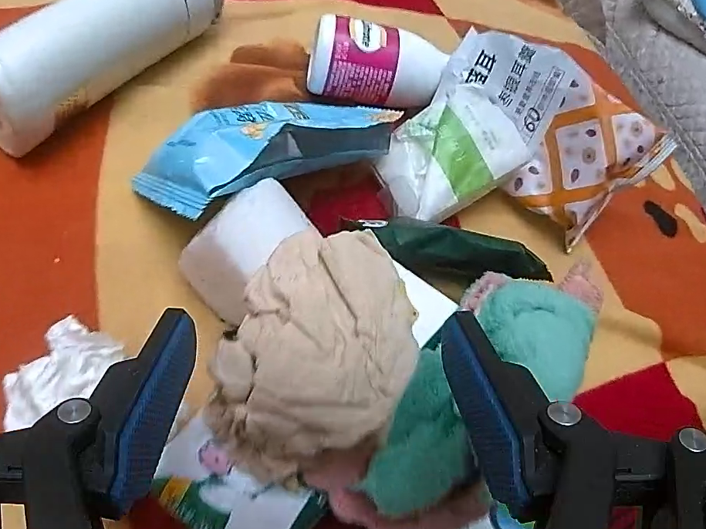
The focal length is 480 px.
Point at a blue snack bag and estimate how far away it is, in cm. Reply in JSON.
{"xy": [219, 152], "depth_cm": 16.7}
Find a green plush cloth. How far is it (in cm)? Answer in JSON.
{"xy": [537, 326], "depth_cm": 14.1}
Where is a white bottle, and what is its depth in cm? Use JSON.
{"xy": [44, 69], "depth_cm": 19.6}
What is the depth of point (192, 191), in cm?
16.5
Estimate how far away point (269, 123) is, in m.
0.172
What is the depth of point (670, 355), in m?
0.205
